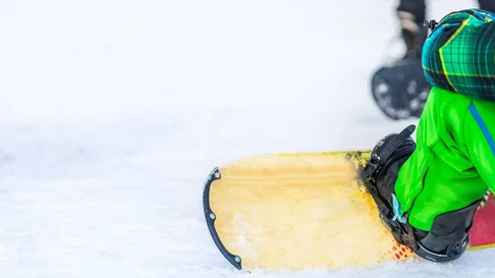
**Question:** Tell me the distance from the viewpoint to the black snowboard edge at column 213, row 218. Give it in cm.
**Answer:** 260.0 centimeters

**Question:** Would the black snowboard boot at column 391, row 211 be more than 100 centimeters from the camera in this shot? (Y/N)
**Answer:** Y

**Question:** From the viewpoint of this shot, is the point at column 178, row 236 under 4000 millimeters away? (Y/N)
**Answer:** Y

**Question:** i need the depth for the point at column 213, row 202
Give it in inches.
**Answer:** 103.5 inches

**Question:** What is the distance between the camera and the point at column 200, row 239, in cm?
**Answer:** 271.1 centimeters

